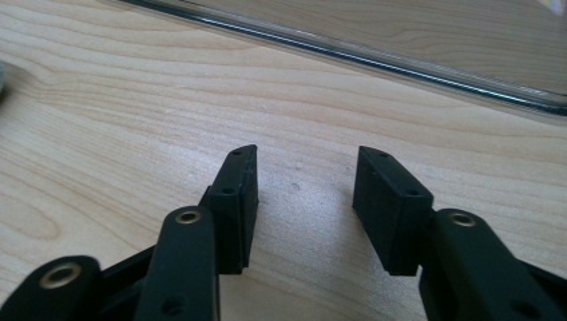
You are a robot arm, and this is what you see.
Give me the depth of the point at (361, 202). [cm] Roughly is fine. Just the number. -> 10
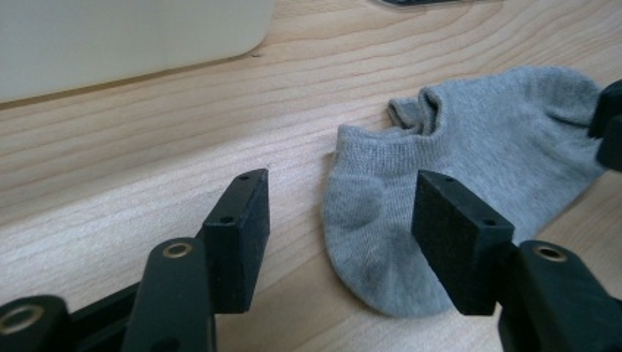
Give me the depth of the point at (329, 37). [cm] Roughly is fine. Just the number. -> 17
